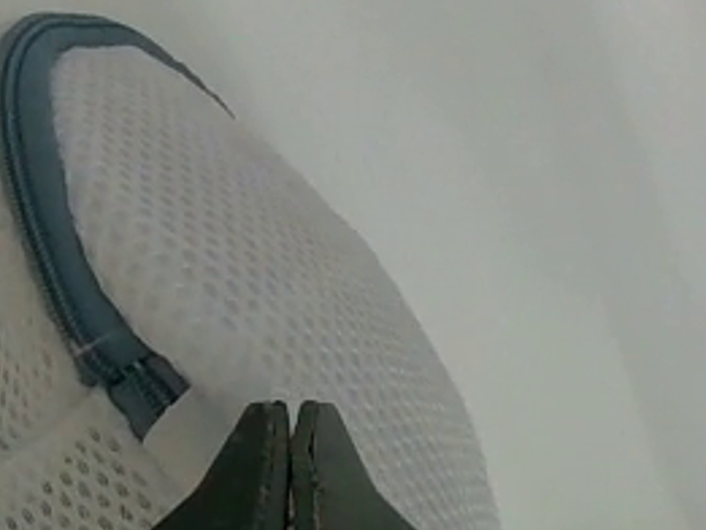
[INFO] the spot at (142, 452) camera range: 16 centimetres
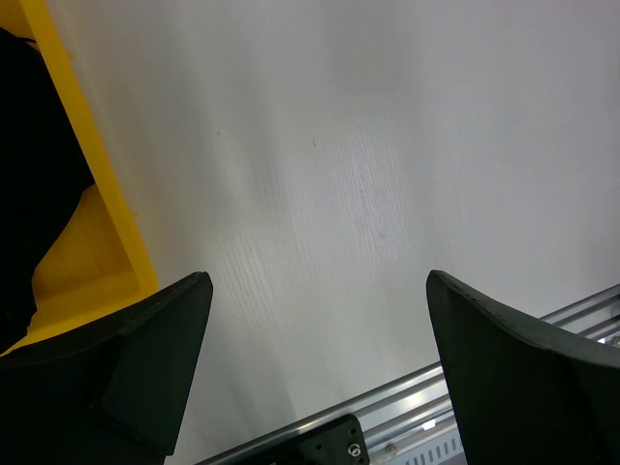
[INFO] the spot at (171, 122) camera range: 31 centimetres
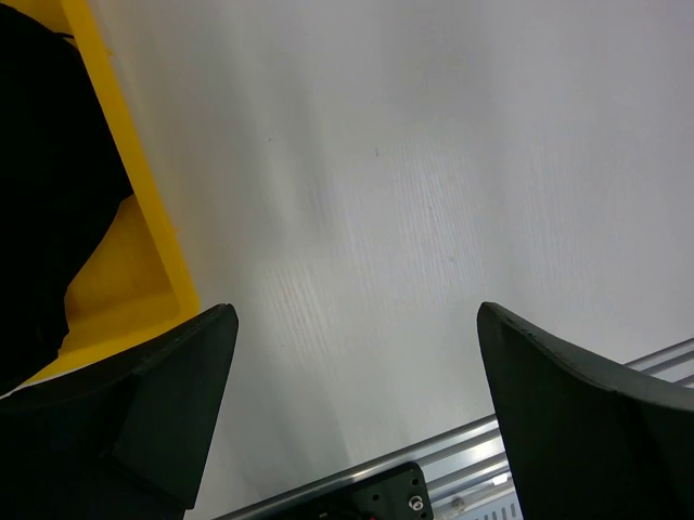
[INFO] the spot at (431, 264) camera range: 38 centimetres
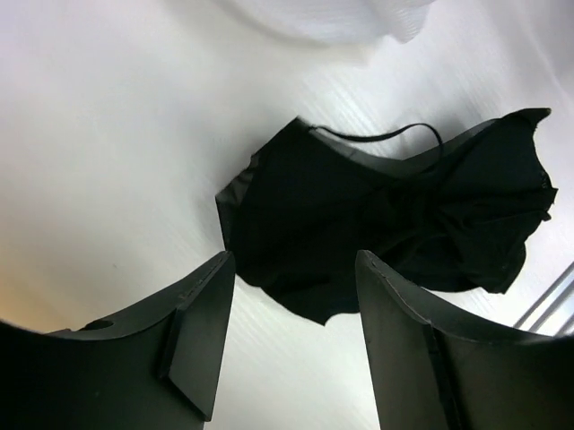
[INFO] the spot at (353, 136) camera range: 29 centimetres
